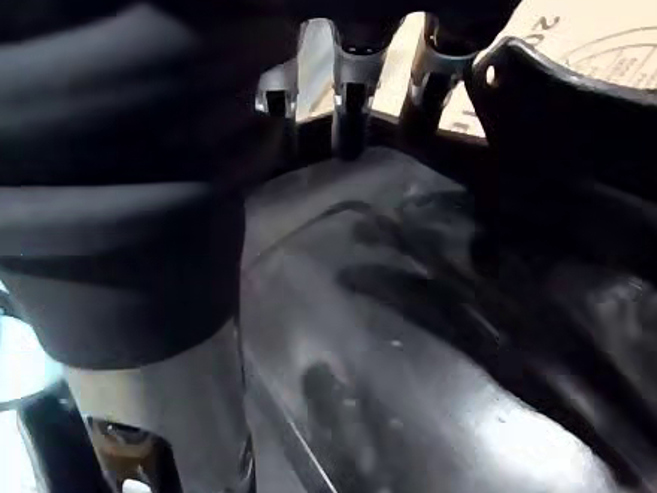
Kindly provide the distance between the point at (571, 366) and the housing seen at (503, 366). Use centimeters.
1.8 centimeters
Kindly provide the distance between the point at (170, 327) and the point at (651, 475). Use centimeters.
12.7 centimeters
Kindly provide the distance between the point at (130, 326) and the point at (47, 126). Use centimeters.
2.8 centimeters
